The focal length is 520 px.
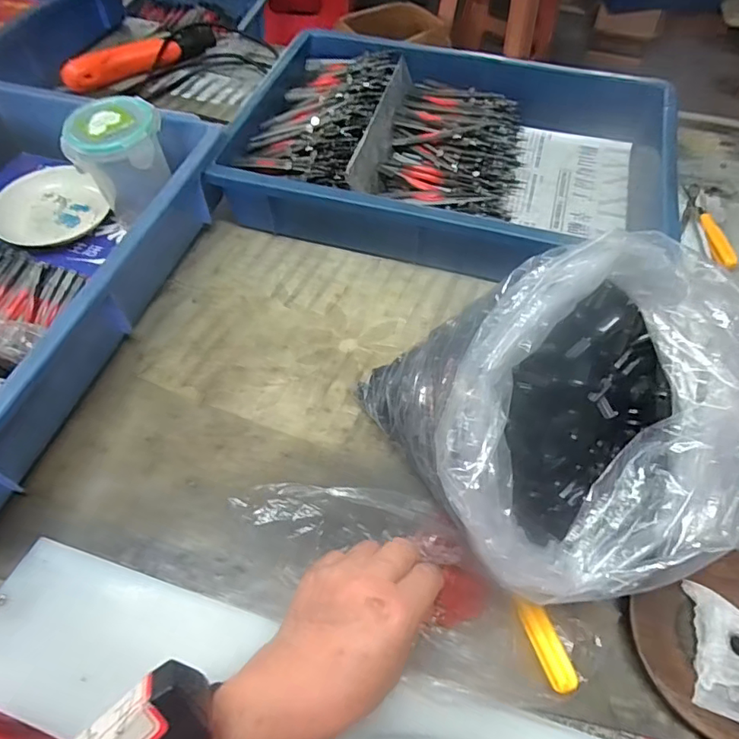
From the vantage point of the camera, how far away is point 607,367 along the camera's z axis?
320 millimetres

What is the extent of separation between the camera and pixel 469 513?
0.842 ft

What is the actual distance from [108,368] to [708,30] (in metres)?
2.48

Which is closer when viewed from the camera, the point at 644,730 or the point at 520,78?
the point at 644,730

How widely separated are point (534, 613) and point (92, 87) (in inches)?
30.74

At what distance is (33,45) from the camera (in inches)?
25.18

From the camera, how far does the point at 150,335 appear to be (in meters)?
0.46

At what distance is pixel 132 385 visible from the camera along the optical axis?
0.43 metres

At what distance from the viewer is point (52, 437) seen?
40.3cm

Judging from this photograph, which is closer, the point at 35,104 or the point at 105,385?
the point at 105,385

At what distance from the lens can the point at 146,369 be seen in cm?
44.2

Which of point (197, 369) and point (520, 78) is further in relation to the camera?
point (520, 78)

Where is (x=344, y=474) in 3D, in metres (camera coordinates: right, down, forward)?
(-0.019, 0.079, 0.390)

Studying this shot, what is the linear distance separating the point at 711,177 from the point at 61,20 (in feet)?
2.70

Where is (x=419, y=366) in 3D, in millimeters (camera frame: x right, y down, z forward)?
(34, -2, 351)

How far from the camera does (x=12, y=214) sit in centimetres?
52.2

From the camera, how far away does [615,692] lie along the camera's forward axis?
0.31 m

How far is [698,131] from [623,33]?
1565 millimetres

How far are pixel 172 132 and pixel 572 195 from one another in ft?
1.39

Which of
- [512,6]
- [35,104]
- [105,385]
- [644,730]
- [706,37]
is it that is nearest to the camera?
[644,730]

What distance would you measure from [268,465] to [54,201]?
385 mm

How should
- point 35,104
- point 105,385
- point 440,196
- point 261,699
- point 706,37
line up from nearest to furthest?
point 261,699 → point 105,385 → point 440,196 → point 35,104 → point 706,37

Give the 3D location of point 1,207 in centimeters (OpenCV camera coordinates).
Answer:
(-37.2, -16.4, 52.7)
